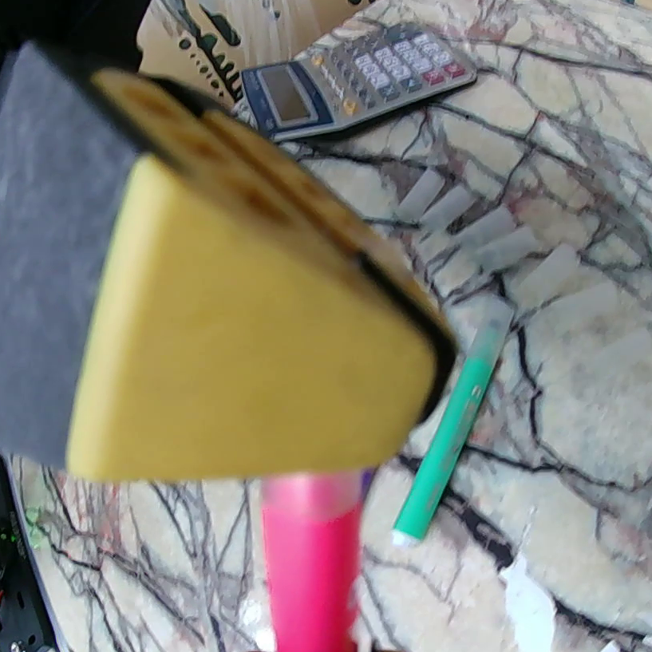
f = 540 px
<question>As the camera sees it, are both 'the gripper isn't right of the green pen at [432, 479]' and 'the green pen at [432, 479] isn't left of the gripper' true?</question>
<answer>Yes.</answer>
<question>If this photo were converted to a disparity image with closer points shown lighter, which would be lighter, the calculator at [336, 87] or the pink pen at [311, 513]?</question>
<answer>The pink pen.</answer>
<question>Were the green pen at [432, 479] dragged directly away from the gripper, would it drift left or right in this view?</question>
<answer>Right.</answer>
